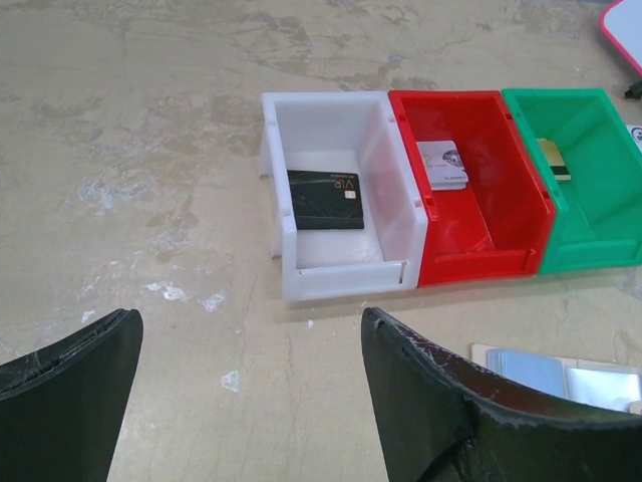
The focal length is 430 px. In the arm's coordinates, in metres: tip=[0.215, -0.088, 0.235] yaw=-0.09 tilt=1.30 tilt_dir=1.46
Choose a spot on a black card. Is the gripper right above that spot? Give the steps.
Black card: at (326, 191)
Going straight down, the gripper lands at: (230, 402)
Error right in the image ~ 0.086 m
Error up in the image ~ 0.202 m
Image right, in the arm's axes = (cos(yaw), sin(yaw)) = (cos(-0.09), sin(-0.09)) = (0.996, -0.090)
Image up, in the arm's axes = (-sin(yaw), cos(yaw)) = (0.090, 0.996)
Move = error right * image right + error up * image up = 0.086 * (0.996, -0.090) + 0.202 * (0.090, 0.996) = (0.104, 0.193) m
Target = tip + move = (0.215, -0.088) + (0.104, 0.193) = (0.319, 0.105) m
Length of the move = sqrt(0.104**2 + 0.193**2) = 0.219 m
Lined up (within 0.02 m)? 0.219 >= 0.02, so no
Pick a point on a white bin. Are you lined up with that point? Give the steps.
White bin: at (329, 131)
Going straight down, the gripper lands at: (230, 402)
Error right in the image ~ 0.084 m
Error up in the image ~ 0.250 m
Image right, in the arm's axes = (cos(yaw), sin(yaw)) = (cos(-0.09), sin(-0.09)) = (0.996, -0.090)
Image up, in the arm's axes = (-sin(yaw), cos(yaw)) = (0.090, 0.996)
Move = error right * image right + error up * image up = 0.084 * (0.996, -0.090) + 0.250 * (0.090, 0.996) = (0.106, 0.241) m
Target = tip + move = (0.215, -0.088) + (0.106, 0.241) = (0.321, 0.153) m
Length of the move = sqrt(0.106**2 + 0.241**2) = 0.263 m
Lined up (within 0.02 m)? 0.263 >= 0.02, so no
